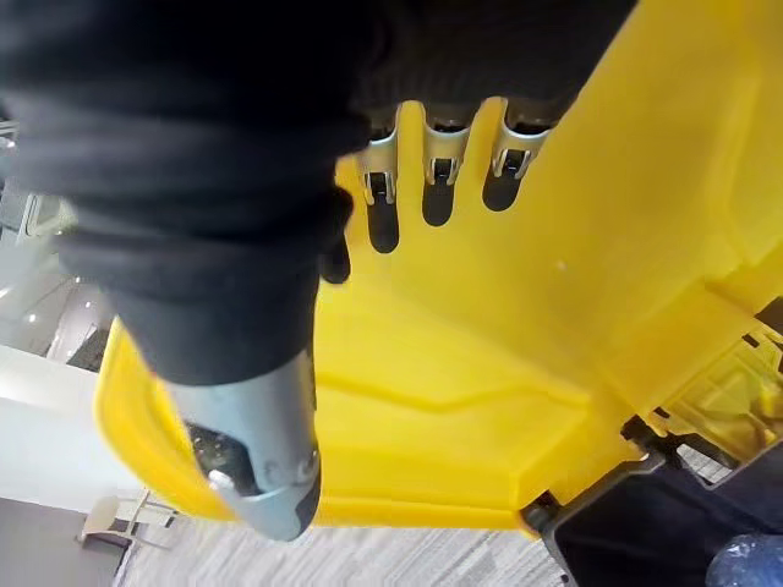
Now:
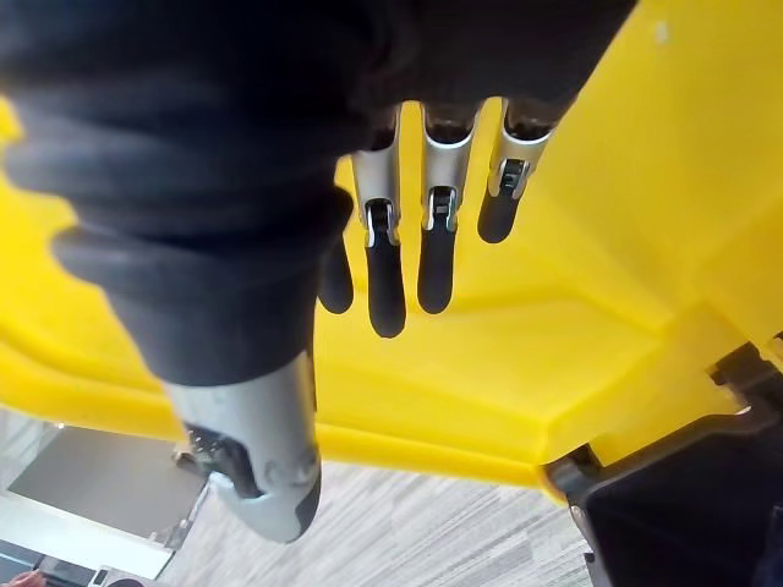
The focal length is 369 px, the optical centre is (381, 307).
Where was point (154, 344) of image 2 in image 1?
on the gripper
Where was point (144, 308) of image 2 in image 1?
on the gripper
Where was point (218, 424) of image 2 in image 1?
on the gripper
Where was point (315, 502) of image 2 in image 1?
on the gripper
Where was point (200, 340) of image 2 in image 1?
on the gripper
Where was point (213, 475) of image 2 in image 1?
on the gripper
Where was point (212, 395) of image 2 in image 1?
on the gripper
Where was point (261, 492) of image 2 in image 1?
on the gripper
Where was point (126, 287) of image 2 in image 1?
on the gripper
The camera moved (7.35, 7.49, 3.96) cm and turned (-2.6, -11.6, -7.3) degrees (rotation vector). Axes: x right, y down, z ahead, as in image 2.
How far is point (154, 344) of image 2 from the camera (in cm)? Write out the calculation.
Same point in image 1: it moves with the camera, so can't triangulate
Depth ≈ 5.5 cm
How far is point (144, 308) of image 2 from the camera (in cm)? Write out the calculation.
Same point in image 1: it moves with the camera, so can't triangulate
Depth ≈ 5.1 cm
